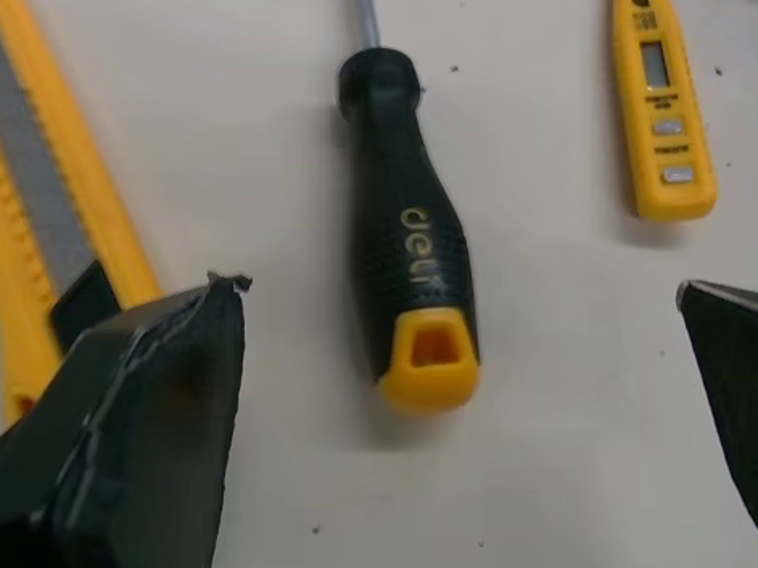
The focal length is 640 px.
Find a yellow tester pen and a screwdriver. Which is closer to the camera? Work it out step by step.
Yellow tester pen: at (675, 179), depth: about 16.3 cm
Screwdriver: at (409, 248), depth: about 13.7 cm
Comparison: 13.7 < 16.3
Closer: screwdriver
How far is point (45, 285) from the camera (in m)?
0.13
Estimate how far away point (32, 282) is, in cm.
13.4
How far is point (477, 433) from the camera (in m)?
0.14
